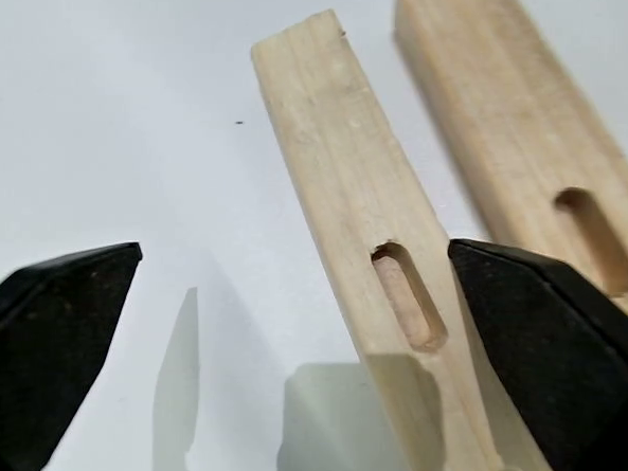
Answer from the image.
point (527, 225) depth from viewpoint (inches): 4
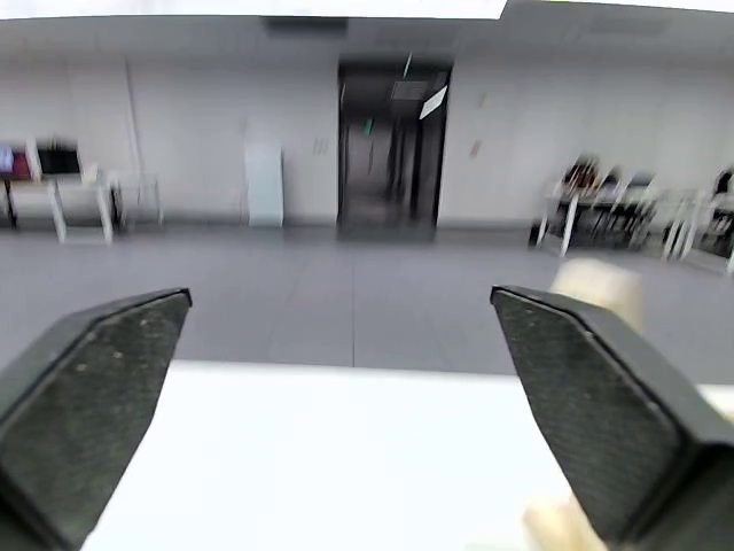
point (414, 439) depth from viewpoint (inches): 13
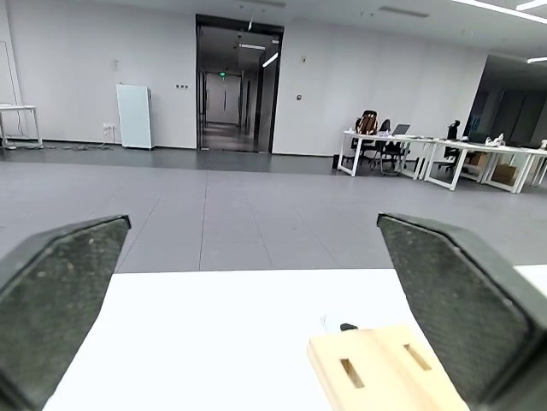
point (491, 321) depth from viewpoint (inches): 2
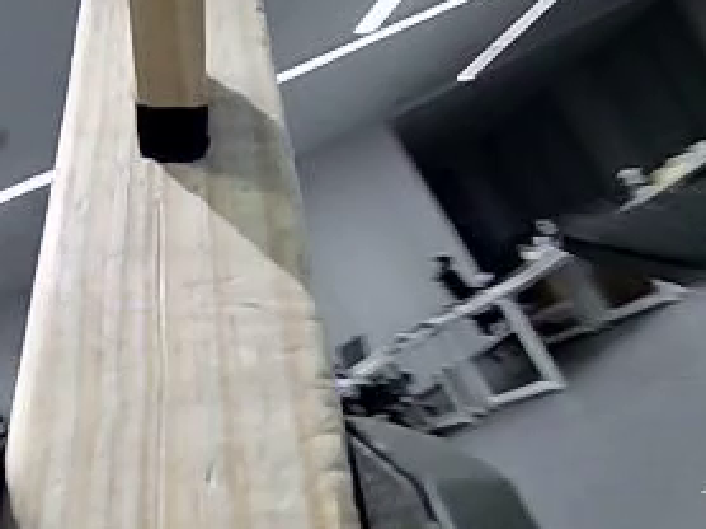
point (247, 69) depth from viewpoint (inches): 6
